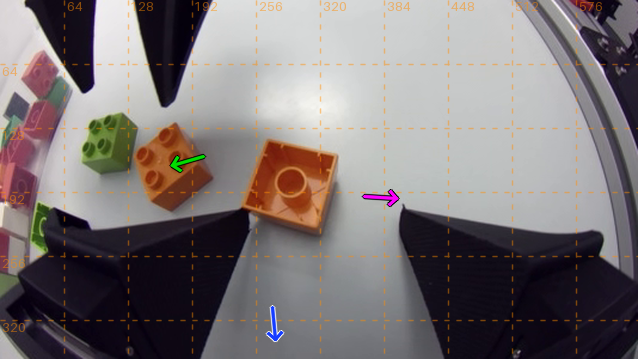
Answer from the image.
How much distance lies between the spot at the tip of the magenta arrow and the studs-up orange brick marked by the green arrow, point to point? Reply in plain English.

Straight-line distance, the spot at the tip of the magenta arrow to the studs-up orange brick marked by the green arrow: 106mm.

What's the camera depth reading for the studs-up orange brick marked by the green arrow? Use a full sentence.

The estimated depth of the studs-up orange brick marked by the green arrow from the camera is 114mm.

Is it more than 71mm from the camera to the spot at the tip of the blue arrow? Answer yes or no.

yes

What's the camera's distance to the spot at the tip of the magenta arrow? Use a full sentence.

The z-distance from the camera to the spot at the tip of the magenta arrow is 124mm.

